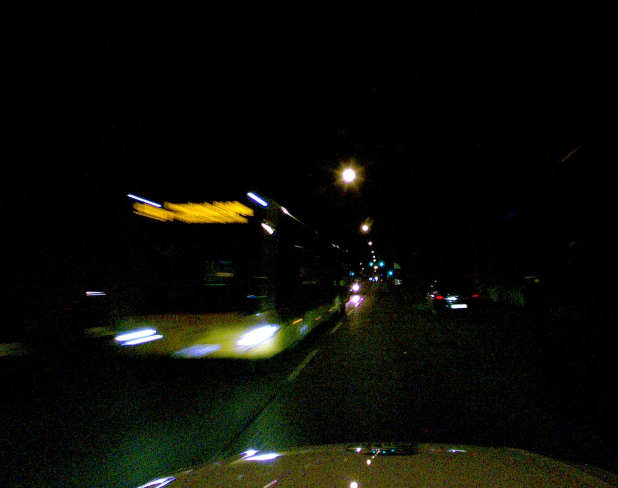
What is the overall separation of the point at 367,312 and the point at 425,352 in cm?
1129

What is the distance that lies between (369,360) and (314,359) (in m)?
1.06

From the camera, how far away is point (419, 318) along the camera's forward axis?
51.9ft

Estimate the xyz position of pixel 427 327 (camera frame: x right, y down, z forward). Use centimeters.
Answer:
(363, 249, 1294)

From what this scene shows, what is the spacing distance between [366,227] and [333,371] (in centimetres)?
5279

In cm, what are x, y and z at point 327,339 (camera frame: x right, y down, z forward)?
(52, 238, 1115)

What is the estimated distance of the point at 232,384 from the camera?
6819mm

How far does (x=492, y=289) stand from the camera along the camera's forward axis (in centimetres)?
2185

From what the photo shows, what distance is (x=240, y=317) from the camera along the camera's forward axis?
26.0ft

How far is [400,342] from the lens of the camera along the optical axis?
10.3 m

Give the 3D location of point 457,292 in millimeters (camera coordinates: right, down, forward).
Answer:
(5244, 1658, 14854)

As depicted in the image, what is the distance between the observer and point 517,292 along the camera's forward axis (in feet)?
58.0

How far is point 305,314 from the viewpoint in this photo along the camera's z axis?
10.5 meters

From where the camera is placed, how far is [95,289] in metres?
14.5

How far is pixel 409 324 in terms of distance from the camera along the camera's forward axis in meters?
14.0
